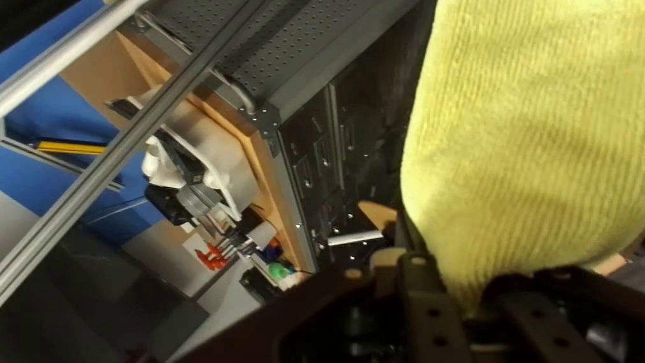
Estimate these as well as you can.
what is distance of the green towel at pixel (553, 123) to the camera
Close to 5.1 inches.

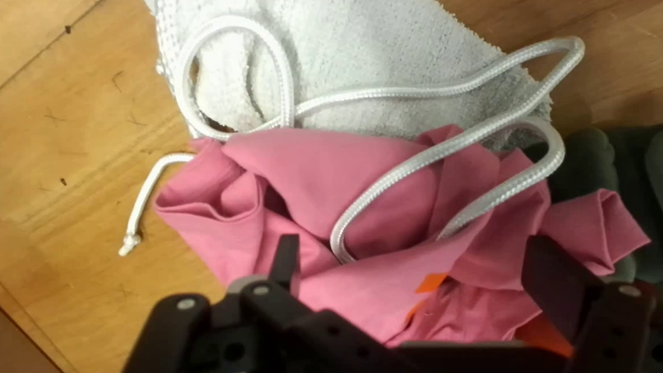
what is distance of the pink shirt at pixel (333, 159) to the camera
Close to 7.7 inches.

